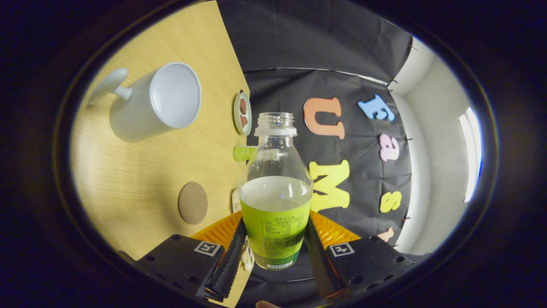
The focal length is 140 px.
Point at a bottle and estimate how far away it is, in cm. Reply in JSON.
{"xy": [276, 189], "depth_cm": 10.0}
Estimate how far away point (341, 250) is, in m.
0.06
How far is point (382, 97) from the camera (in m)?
0.84
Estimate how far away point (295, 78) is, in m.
0.80
